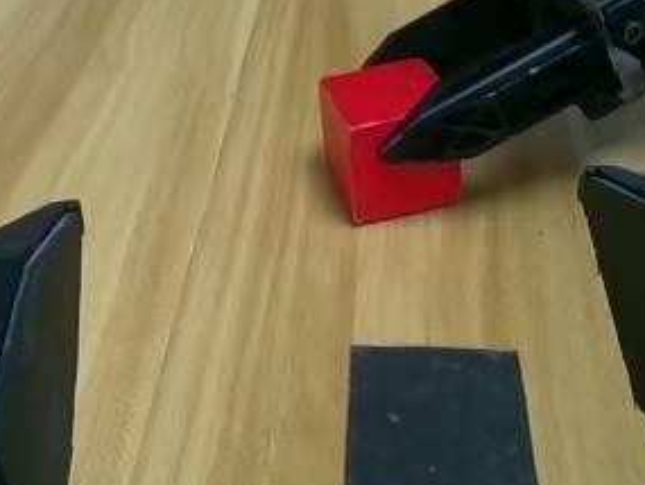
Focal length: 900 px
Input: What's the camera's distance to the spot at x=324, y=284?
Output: 29.6 centimeters
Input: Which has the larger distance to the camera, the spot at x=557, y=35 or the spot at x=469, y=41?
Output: the spot at x=469, y=41
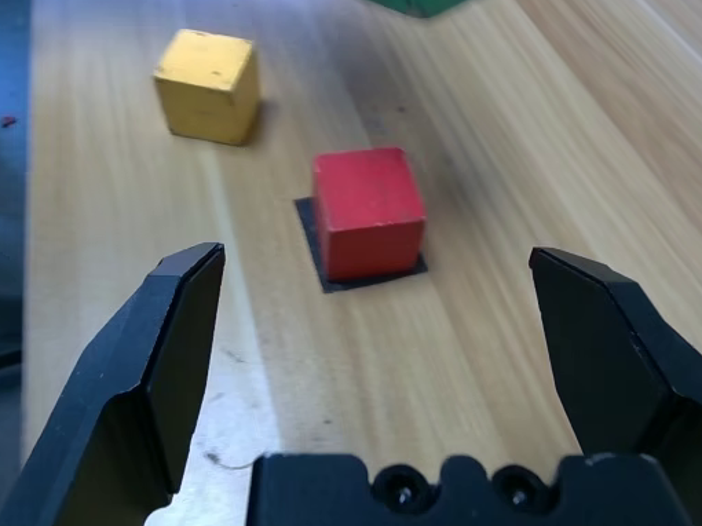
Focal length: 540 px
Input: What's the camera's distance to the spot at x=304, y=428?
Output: 20.0 centimeters
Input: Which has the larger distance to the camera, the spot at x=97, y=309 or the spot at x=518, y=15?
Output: the spot at x=518, y=15
